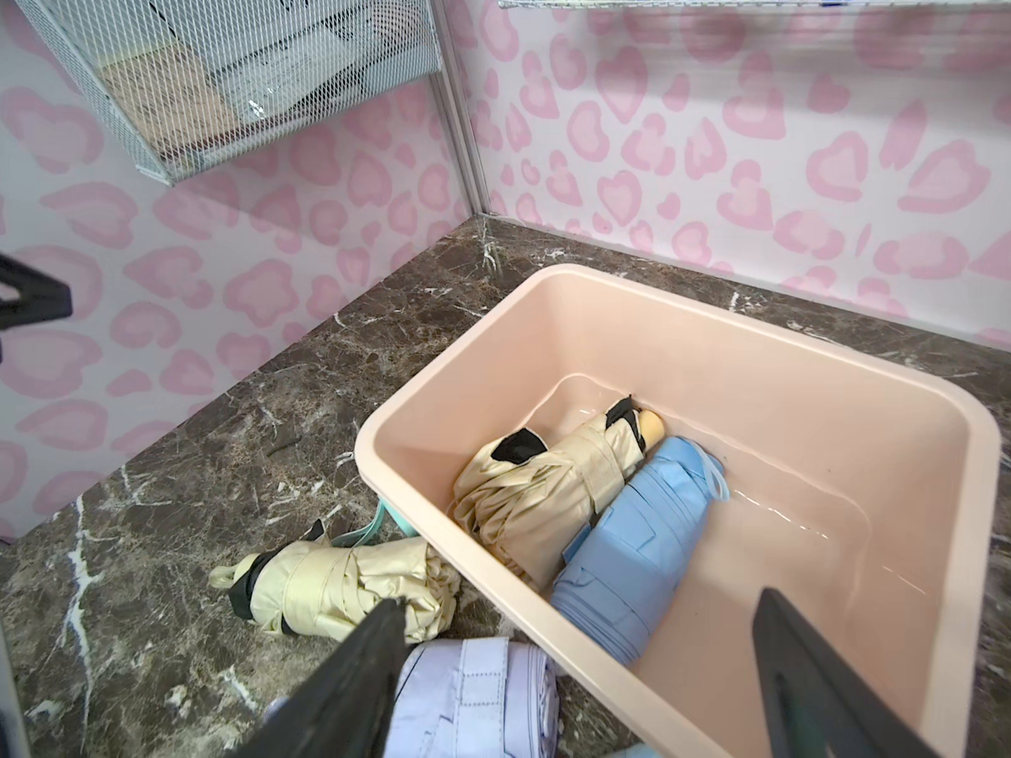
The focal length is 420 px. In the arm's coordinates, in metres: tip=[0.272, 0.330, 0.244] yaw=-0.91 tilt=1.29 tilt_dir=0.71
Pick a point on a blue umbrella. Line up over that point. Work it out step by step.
Blue umbrella: pixel (637, 544)
Spot straight below the gripper: (606, 722)
Error right in the image ≈ 0.024 m
Error up in the image ≈ 0.106 m
Image right, in the arm's axes = (cos(yaw), sin(yaw)) = (cos(-0.91), sin(-0.91)) = (0.614, -0.790)
Image up, in the arm's axes = (-sin(yaw), cos(yaw)) = (0.790, 0.614)
Move = error right × image right + error up × image up = 0.024 × (0.614, -0.790) + 0.106 × (0.790, 0.614) = (0.098, 0.046) m
New position = tip + move = (0.272, 0.330) + (0.098, 0.046) = (0.370, 0.376) m
Length of the move = √(0.098² + 0.046²) = 0.108 m
Lined up to begin with (within 0.02 m)? 0.108 ≥ 0.02, so no
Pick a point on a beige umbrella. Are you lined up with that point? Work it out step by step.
Beige umbrella: pixel (546, 485)
Spot straight below the gripper: (606, 722)
Error right in the image ≈ -0.035 m
Error up in the image ≈ 0.136 m
Image right, in the arm's axes = (cos(yaw), sin(yaw)) = (cos(-0.91), sin(-0.91)) = (0.614, -0.790)
Image up, in the arm's axes = (-sin(yaw), cos(yaw)) = (0.790, 0.614)
Move = error right × image right + error up × image up = -0.035 × (0.614, -0.790) + 0.136 × (0.790, 0.614) = (0.086, 0.111) m
New position = tip + move = (0.272, 0.330) + (0.086, 0.111) = (0.358, 0.441) m
Length of the move = √(0.086² + 0.111²) = 0.140 m
Lined up (within 0.02 m)? 0.140 ≥ 0.02, so no
